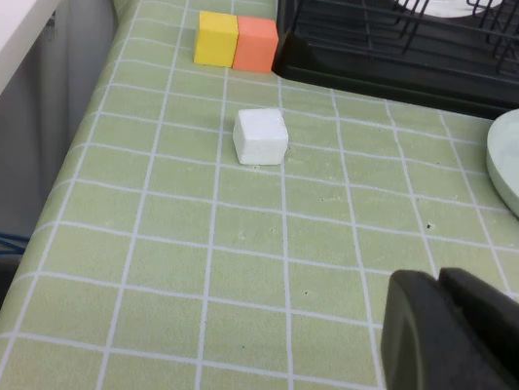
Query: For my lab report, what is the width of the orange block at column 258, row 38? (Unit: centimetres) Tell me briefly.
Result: Close to 3.5 centimeters.
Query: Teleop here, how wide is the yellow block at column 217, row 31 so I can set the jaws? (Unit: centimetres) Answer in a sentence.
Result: It measures about 3.7 centimeters.
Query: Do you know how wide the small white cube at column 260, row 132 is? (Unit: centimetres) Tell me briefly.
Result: 4.3 centimeters
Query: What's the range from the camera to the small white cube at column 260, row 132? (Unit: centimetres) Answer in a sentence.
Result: I'd say 44.0 centimeters.
